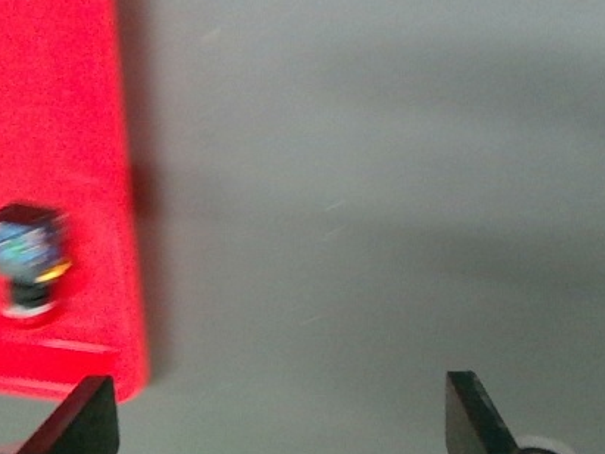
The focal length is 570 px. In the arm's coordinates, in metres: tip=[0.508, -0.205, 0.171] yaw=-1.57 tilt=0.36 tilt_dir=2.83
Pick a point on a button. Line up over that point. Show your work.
Button: pixel (22, 255)
Spot straight below the gripper: (336, 174)
Offset right in the image ≈ -0.184 m
Offset up in the image ≈ -0.044 m
Image right, in the arm's axes = (cos(yaw), sin(yaw)) = (cos(-1.57), sin(-1.57)) = (0.001, -1.000)
Image up, in the arm's axes = (-sin(yaw), cos(yaw)) = (1.000, 0.001)
Move = offset right × image right + offset up × image up = -0.184 × (0.001, -1.000) + (-0.044) × (1.000, 0.001) = (-0.044, 0.184) m
Target = tip + move = (0.508, -0.205) + (-0.044, 0.184) = (0.464, -0.021) m
Distance to move = √((-0.044)² + 0.184²) = 0.189 m
Lined up before moving (within 0.02 m)? 0.189 ≥ 0.02, so no
